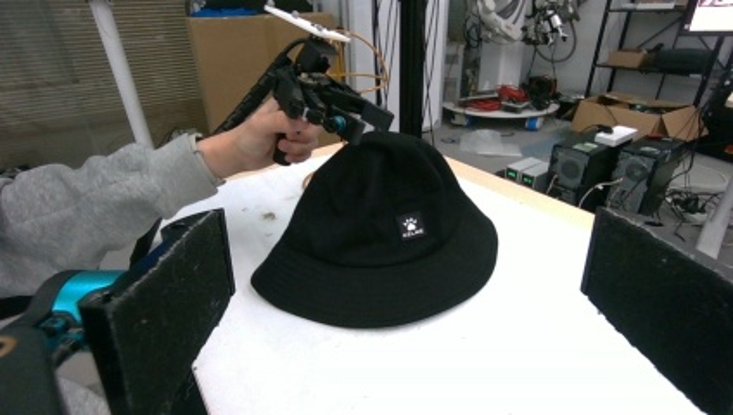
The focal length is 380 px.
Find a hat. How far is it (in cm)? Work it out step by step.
Location: (381, 251)
Edges: (341, 326), (443, 157)
Size in the image = √((443 - 341)² + (326 - 157)²) = 197 px
Actual size ≈ 22.7 cm
Depth = focal length · actual size / size in the image = 380 · 22.7 / 197 = 43.8 cm
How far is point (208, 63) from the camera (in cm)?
185.6
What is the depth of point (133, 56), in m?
2.42
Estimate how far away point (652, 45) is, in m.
3.05
